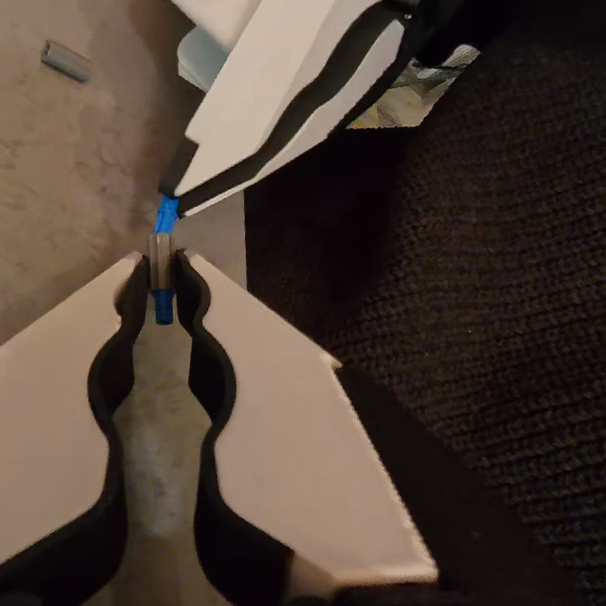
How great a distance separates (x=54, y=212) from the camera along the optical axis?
153mm

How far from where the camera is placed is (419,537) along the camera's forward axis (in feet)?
0.24

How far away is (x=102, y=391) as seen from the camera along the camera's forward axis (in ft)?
0.29

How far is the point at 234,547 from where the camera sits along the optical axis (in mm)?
70

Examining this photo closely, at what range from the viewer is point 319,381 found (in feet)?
0.31

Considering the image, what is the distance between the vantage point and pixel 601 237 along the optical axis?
19.9 cm

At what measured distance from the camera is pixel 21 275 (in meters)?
0.14
